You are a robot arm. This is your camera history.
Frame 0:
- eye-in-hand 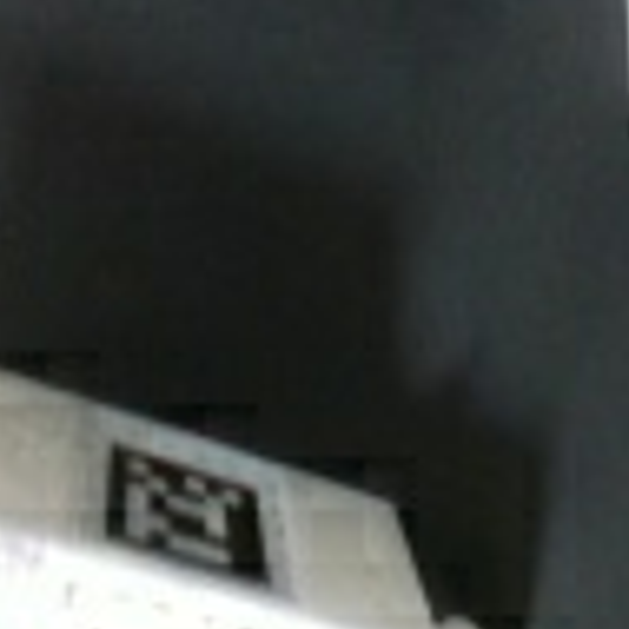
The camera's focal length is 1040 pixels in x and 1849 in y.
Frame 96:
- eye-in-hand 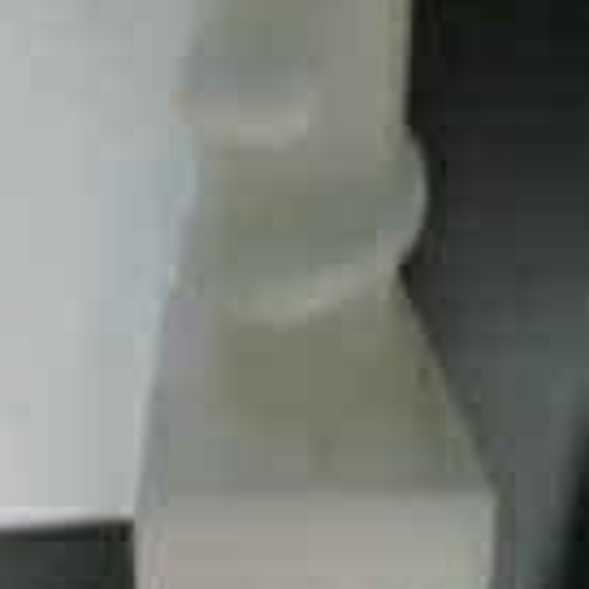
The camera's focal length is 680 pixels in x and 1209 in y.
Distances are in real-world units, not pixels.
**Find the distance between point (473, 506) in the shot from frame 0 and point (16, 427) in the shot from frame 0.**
0.066 m

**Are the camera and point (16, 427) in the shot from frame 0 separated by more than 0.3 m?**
no

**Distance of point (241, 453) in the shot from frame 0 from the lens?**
0.152 m

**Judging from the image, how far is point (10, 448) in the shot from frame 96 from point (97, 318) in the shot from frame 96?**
0.017 m

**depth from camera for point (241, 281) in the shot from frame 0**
0.148 m

